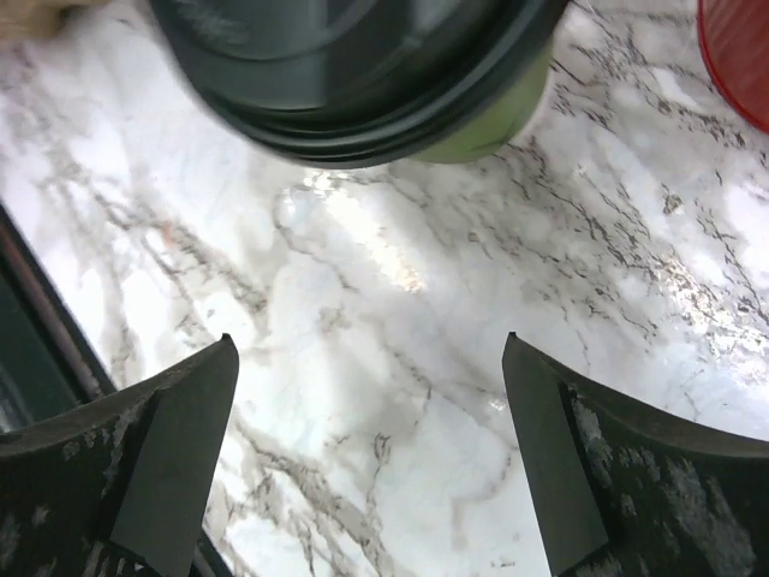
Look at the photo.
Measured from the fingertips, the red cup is 15.6cm away.
